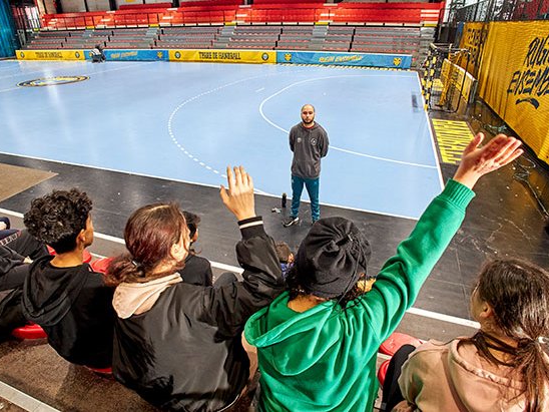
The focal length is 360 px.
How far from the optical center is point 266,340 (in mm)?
1337

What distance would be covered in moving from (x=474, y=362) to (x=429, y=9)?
3045cm

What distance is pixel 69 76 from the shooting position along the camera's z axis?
1909 cm

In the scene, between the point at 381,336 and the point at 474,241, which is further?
the point at 474,241

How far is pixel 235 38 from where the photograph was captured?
26.6m

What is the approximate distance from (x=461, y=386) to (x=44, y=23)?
4431cm

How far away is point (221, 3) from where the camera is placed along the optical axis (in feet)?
102

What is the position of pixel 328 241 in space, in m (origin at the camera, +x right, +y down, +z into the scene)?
(0.20, 0.13, 1.37)

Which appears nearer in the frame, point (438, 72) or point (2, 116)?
point (2, 116)

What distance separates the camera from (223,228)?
548 cm

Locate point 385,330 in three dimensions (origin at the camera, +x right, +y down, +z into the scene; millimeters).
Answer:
(455, 513, 1491)

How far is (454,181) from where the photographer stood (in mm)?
1678

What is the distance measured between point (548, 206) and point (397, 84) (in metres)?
11.6

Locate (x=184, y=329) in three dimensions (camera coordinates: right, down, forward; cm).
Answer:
(-41, 56, 159)

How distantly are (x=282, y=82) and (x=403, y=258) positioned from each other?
16.3 metres

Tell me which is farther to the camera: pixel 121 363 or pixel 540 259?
pixel 540 259

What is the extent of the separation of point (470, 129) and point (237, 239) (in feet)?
28.1

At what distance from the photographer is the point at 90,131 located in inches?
395

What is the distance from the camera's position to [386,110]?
11.9 metres

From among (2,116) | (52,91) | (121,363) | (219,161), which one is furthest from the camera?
(52,91)

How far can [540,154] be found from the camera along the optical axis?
7747 mm

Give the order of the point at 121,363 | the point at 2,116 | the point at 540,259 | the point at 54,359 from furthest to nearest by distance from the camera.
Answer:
1. the point at 2,116
2. the point at 540,259
3. the point at 54,359
4. the point at 121,363

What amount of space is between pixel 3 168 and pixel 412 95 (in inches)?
532
